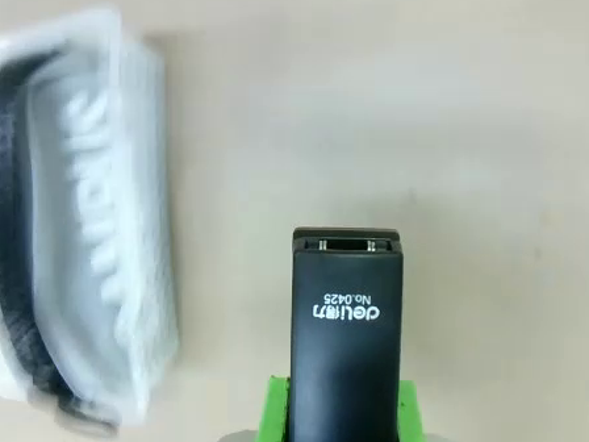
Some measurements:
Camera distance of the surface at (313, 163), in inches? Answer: 10.4 in
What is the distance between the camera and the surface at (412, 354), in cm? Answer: 26.8 cm
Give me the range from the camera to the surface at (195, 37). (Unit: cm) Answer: 26.9 cm
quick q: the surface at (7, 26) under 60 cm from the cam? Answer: Yes
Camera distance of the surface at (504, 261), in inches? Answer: 9.7 in
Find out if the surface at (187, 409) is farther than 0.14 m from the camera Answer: Yes
